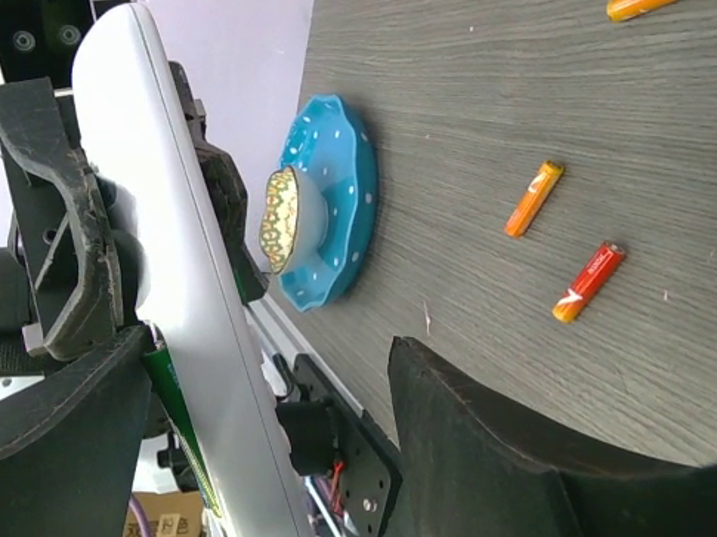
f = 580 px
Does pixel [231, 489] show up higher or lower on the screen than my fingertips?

lower

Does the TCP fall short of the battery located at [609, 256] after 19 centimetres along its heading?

no

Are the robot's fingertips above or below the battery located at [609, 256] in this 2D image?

below

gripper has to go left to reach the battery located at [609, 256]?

no

